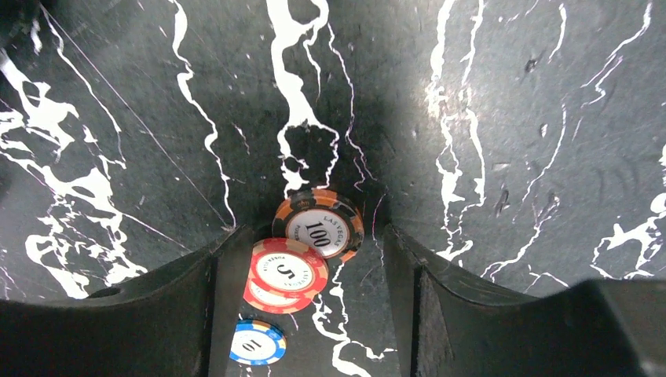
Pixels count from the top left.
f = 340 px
Prompt: How long is the chip seen at (317, 220) in actual size? Reply in plain English.
Response: Best guess, 0.038m.

Prompt: What's the camera's distance to the chip seen at (317, 220)? Reply in plain English.
Response: Close to 0.143m.

